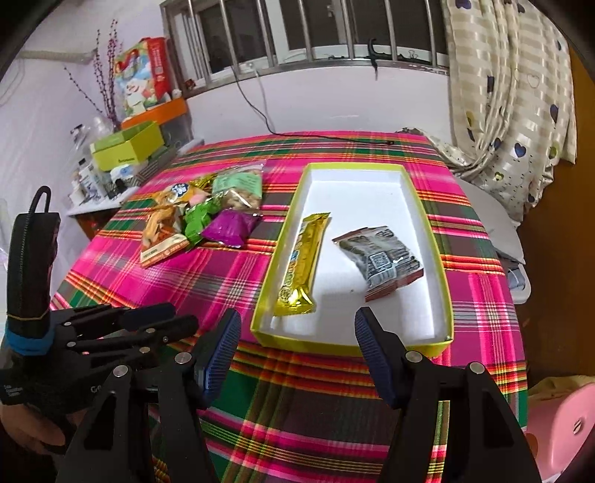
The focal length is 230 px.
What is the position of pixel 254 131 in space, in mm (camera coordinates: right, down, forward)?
(-166, -476, 797)

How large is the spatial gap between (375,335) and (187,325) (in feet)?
0.471

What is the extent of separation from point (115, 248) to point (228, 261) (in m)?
0.274

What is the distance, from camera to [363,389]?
146mm

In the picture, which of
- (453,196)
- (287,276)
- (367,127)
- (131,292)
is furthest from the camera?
(367,127)

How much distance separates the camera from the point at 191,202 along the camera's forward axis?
309mm

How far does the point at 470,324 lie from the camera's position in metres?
0.159

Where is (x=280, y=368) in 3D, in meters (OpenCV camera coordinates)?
(-0.013, 0.094, 0.169)

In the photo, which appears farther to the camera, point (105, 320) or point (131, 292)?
point (131, 292)

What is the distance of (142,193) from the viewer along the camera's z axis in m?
0.495

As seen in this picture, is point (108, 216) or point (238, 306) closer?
point (238, 306)

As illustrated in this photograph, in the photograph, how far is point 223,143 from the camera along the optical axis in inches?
25.54

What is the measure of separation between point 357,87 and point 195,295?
760 millimetres

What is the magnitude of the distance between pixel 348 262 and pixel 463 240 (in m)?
0.155

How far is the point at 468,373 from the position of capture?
57 millimetres

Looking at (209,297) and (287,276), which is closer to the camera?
(287,276)

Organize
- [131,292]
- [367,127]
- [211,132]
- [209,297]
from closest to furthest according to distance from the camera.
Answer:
[209,297] → [131,292] → [367,127] → [211,132]

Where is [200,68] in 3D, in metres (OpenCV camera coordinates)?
(-0.410, -0.783, 0.668)

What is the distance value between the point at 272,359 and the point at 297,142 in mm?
521

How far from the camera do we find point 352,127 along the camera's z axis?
2.291ft

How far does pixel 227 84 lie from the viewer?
673 millimetres

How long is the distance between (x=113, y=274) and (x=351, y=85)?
2.682 feet

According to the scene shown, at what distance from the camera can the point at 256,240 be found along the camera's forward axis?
0.929ft
